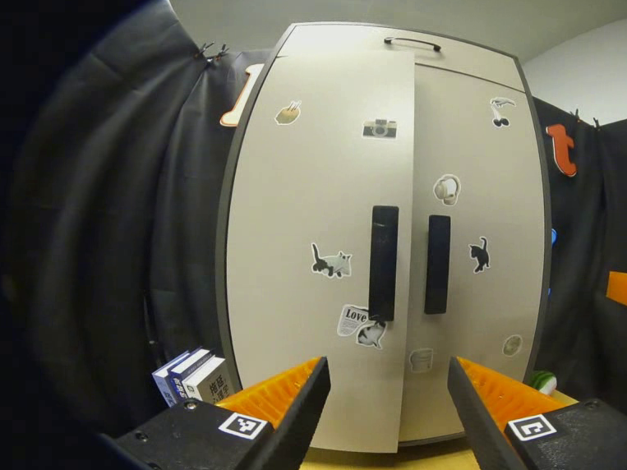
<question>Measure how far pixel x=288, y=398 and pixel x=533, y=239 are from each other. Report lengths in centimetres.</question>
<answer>41cm.</answer>
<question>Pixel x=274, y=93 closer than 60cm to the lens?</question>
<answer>Yes.</answer>
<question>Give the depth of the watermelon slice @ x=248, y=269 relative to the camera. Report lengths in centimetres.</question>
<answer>This image doesn't seem to have a watermelon slice in it.</answer>
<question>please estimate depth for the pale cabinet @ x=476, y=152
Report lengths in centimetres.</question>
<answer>32cm.</answer>
